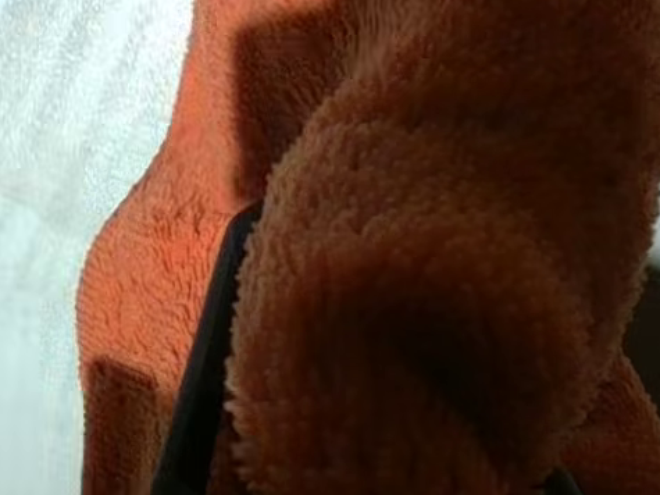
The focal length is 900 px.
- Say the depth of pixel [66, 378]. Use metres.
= 0.192
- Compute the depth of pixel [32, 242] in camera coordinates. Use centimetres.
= 18.5
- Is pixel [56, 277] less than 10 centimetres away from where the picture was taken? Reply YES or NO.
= NO
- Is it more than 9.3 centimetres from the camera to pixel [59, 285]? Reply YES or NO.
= YES
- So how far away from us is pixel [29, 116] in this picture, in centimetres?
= 17.9
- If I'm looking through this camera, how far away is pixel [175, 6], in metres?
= 0.173
